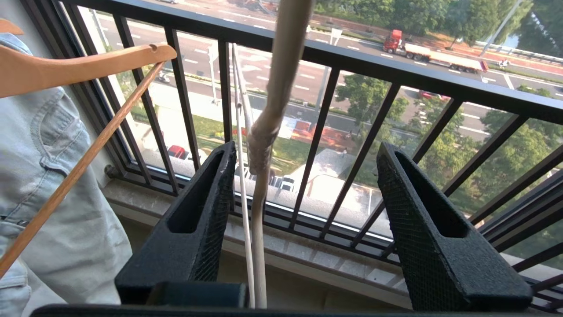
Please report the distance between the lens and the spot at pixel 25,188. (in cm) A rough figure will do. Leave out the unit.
36
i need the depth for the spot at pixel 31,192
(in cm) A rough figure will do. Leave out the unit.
36
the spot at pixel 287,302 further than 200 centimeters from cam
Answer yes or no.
No
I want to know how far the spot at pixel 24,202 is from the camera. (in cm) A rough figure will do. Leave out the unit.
36
